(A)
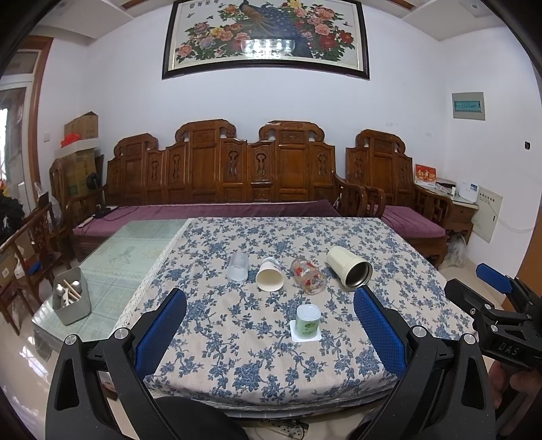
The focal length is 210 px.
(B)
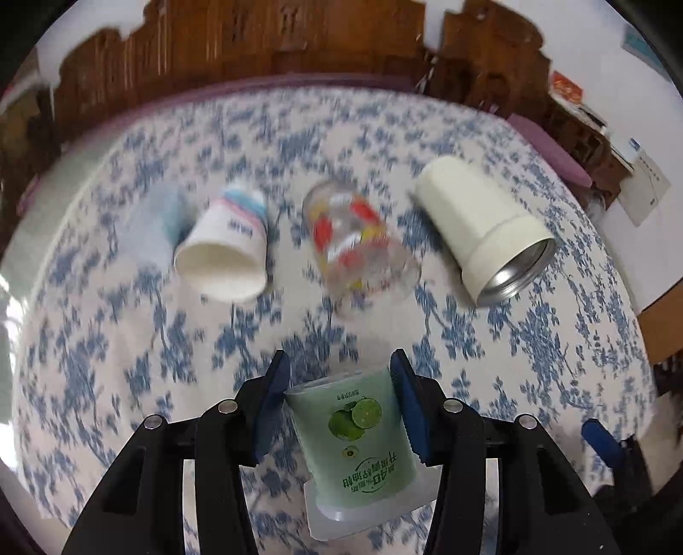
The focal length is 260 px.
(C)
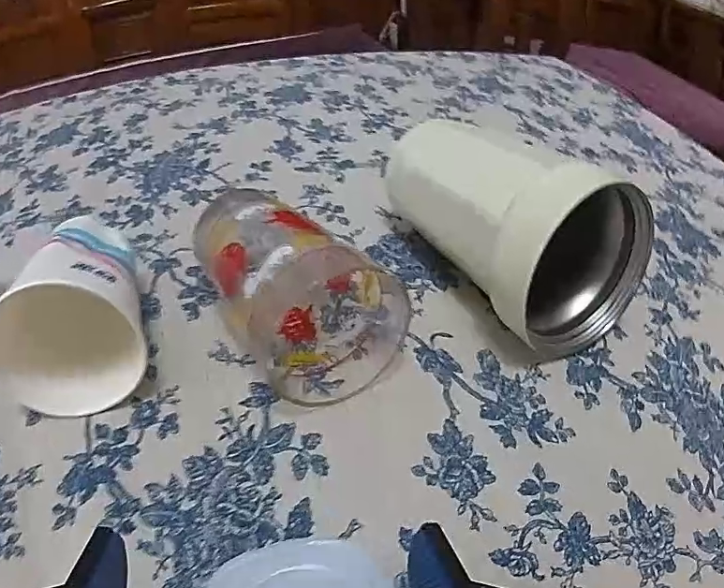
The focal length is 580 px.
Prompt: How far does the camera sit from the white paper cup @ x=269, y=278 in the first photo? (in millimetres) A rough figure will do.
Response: 519 mm

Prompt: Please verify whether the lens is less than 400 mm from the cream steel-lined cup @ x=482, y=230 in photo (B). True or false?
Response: True

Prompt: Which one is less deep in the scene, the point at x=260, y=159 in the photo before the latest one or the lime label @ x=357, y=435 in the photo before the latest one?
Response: The lime label @ x=357, y=435 in the photo before the latest one

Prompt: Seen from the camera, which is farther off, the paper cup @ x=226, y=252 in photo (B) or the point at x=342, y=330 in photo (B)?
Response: The point at x=342, y=330 in photo (B)

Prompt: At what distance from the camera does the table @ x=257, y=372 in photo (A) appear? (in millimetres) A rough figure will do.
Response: 313 mm

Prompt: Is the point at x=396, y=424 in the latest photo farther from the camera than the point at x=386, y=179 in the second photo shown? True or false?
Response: False

